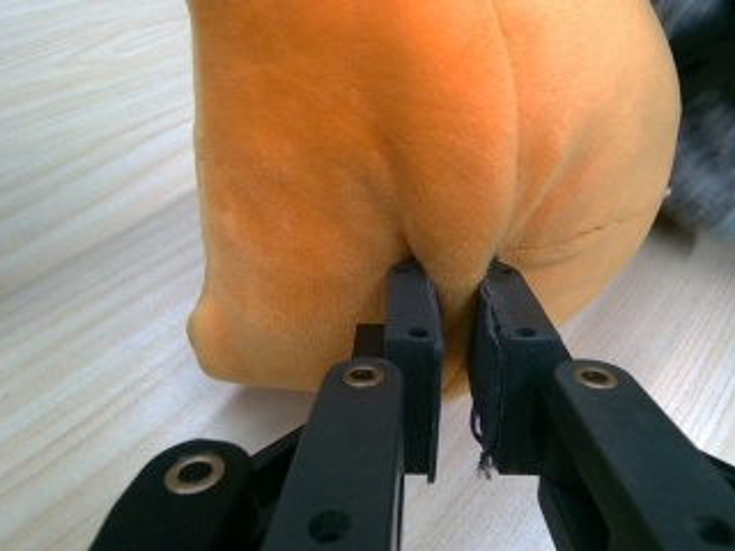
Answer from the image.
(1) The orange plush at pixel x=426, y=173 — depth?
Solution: 0.090 metres.
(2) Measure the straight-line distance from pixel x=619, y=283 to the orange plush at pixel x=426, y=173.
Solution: 0.135 metres.
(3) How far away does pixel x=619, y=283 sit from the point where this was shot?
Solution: 0.190 metres.
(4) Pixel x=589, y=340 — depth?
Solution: 0.172 metres.
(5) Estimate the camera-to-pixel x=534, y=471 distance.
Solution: 0.079 metres.
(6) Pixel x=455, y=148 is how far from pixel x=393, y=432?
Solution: 0.056 metres.
